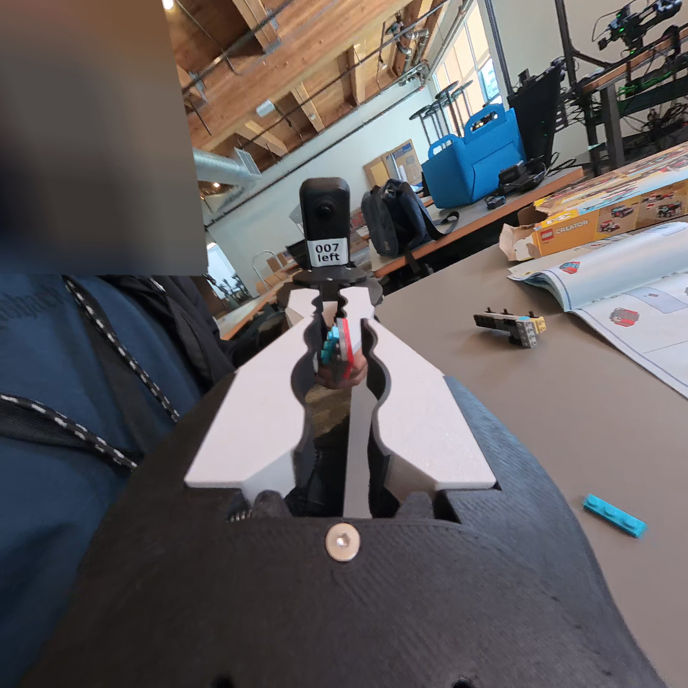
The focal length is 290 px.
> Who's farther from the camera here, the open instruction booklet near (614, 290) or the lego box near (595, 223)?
lego box
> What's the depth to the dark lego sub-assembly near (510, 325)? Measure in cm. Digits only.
30.8
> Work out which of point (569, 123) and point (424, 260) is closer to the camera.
point (424, 260)
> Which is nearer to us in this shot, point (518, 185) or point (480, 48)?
point (518, 185)
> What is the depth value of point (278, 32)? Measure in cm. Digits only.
357.5
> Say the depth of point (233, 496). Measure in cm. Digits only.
6.1
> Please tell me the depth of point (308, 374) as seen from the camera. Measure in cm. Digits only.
10.8
